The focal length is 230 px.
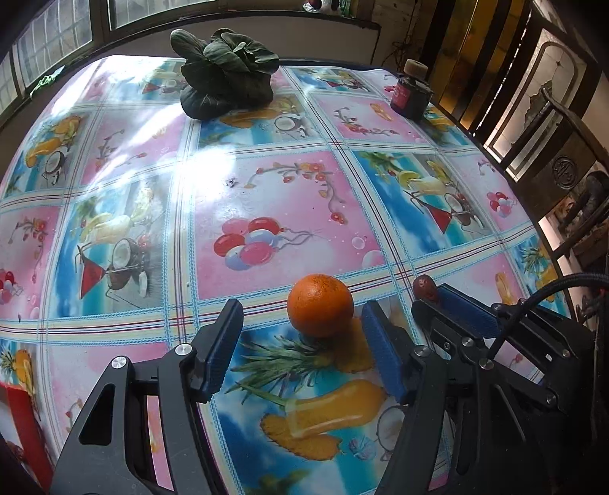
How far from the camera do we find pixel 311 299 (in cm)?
11.0

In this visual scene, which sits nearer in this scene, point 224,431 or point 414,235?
point 224,431

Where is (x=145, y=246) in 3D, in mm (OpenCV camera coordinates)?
(-113, -1, 143)

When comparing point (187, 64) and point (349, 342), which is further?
point (187, 64)

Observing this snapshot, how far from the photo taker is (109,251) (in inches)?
5.39

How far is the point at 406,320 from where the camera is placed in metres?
0.140

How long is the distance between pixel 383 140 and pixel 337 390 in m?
0.256

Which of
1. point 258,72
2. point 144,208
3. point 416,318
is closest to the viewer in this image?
point 416,318

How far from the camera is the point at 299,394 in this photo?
112 mm

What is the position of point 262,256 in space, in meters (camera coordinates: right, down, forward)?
(-0.026, 0.005, 0.151)

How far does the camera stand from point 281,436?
9.8cm

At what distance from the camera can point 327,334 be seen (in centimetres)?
11.7

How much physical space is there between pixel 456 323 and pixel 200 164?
0.228 meters

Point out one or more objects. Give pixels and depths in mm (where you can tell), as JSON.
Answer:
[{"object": "orange", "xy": [319, 304], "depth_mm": 109}, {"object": "cork lid", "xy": [415, 69], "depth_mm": 234}, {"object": "wooden chair", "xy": [563, 152]}, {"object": "patterned tablecloth", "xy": [285, 190], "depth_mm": 182}, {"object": "date", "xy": [426, 288], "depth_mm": 139}]

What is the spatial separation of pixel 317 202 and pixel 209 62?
22.5 centimetres

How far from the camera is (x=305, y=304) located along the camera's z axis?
0.362 ft

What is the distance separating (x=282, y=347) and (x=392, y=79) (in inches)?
20.64

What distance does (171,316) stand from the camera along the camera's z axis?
0.123m
